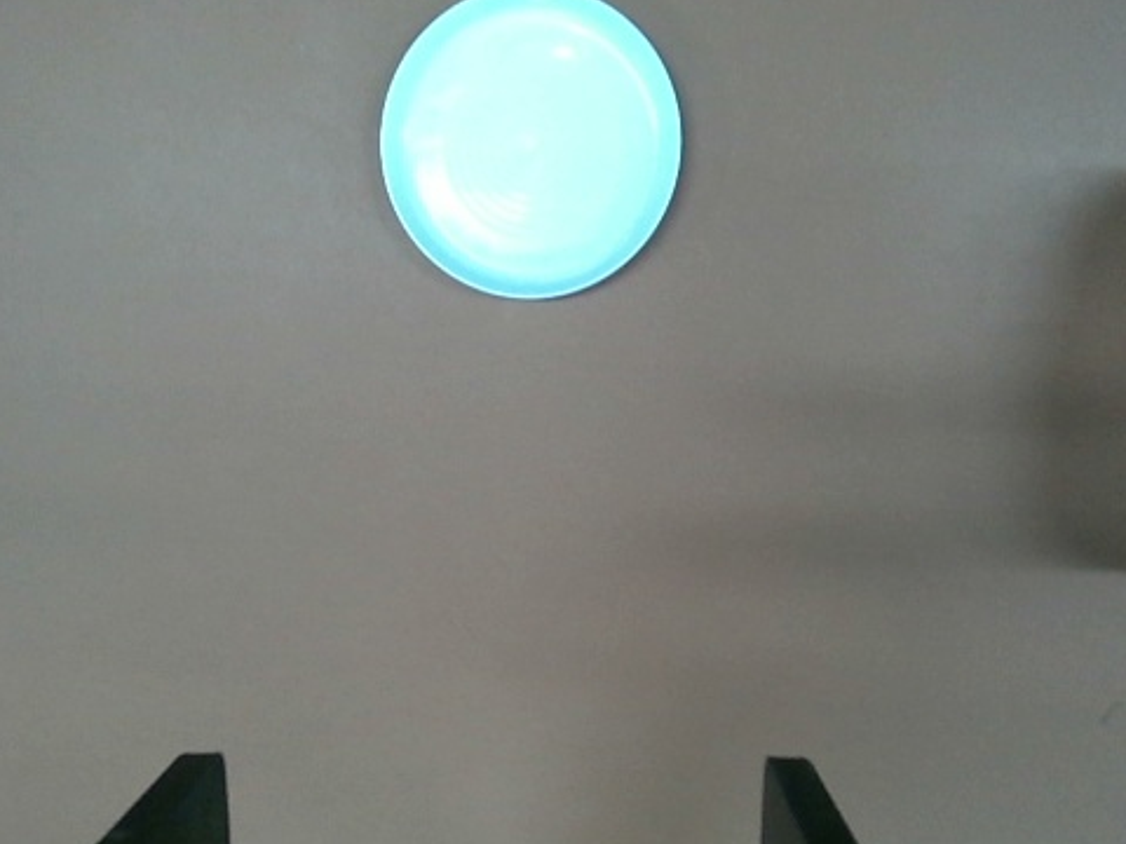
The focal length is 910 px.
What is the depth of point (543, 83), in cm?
56.0
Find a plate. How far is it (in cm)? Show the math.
Position in the image: (531, 113)
Opposite edges: (381, 141), (681, 141)
Apparent size = 681 - 381 = 300 px
Real size ≈ 18.6 cm
Distance = focal length × real size / apparent size = 910 × 18.6 / 300 = 56.4 cm
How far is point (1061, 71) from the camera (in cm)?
54.6
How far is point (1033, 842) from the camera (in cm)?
64.8
